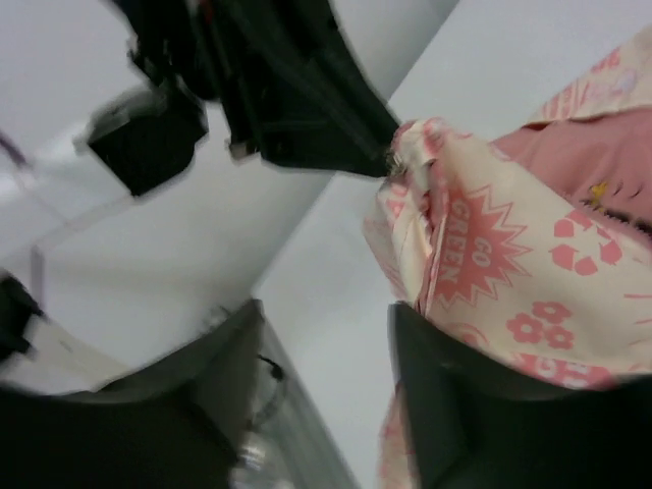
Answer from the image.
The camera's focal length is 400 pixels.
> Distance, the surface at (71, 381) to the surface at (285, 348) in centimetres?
~29.1 centimeters
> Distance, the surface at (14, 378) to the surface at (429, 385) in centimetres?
~44.6 centimeters
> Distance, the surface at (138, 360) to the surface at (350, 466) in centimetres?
~62.6 centimeters
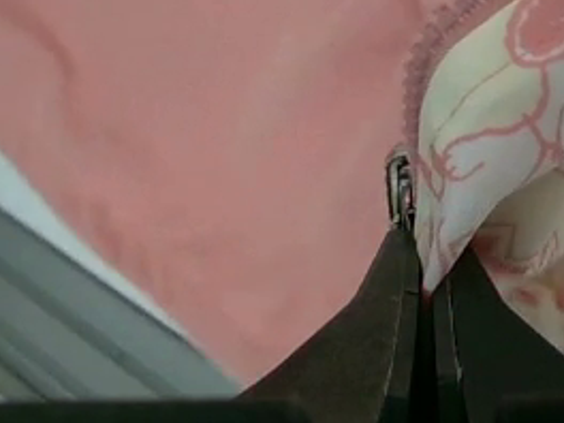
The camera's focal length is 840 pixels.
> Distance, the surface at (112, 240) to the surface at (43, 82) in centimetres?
~8.7 centimeters
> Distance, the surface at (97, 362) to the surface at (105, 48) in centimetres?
~14.6 centimeters
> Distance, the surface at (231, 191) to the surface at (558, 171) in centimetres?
~23.6 centimeters
